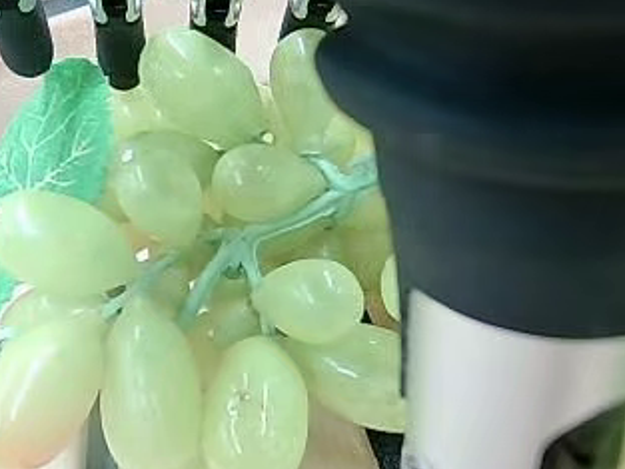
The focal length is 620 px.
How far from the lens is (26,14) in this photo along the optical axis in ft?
0.473

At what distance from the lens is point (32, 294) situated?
15.0 centimetres

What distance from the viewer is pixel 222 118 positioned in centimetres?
15.3

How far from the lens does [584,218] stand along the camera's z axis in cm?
5.6

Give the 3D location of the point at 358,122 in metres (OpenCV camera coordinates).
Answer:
(0.004, -0.011, 0.062)

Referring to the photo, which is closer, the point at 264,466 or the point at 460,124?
the point at 460,124

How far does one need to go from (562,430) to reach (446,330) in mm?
15

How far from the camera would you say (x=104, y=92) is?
0.517 feet

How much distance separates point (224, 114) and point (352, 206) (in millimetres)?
39

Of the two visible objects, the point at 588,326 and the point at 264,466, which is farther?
the point at 264,466

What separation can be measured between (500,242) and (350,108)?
0.018 m

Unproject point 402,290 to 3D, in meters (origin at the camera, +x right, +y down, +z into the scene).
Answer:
(0.010, 0.006, 0.071)

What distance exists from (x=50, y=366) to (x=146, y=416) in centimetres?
2.8

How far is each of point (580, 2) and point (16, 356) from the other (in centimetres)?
13.7

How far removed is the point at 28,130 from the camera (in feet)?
0.532

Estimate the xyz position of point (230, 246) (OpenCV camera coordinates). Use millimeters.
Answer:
(-20, 3, 152)

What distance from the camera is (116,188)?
0.481 ft

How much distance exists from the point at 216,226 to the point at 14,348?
5.8cm

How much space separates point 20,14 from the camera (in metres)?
0.143

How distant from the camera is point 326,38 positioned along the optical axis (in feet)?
0.210
